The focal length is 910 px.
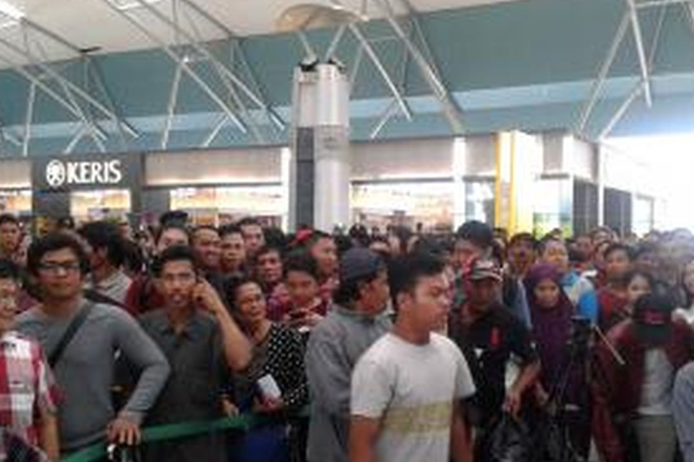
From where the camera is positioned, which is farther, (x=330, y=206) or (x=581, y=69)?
(x=581, y=69)

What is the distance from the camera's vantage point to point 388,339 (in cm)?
315

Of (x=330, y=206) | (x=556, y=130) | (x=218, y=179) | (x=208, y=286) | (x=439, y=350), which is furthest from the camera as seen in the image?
(x=218, y=179)

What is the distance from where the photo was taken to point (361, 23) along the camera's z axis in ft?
66.3

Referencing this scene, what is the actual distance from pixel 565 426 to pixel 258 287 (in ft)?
5.93

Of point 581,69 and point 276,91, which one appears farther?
point 276,91

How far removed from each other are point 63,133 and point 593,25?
51.0 feet

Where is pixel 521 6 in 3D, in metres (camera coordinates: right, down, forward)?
(3.55, -4.57, 18.55)

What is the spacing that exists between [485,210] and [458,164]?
0.97 metres

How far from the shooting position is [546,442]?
15.2 ft

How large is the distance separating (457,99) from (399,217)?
227 inches

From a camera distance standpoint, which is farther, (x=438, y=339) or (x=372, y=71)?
(x=372, y=71)

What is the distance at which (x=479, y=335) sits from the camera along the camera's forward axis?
470 cm

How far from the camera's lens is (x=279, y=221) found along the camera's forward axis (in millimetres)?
16657

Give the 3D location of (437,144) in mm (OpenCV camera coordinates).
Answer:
(1547, -1481, 15585)

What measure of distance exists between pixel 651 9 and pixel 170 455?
1635 cm

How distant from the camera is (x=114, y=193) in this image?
57.1 ft

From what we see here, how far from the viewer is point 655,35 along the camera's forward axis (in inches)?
709

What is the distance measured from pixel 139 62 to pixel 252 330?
21033 millimetres

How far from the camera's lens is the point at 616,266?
21.2 feet

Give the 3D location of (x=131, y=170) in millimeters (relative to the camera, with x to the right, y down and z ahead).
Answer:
(-4061, -1138, 17290)

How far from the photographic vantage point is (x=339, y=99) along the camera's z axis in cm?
1028

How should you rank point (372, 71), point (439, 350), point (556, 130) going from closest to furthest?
point (439, 350) < point (556, 130) < point (372, 71)
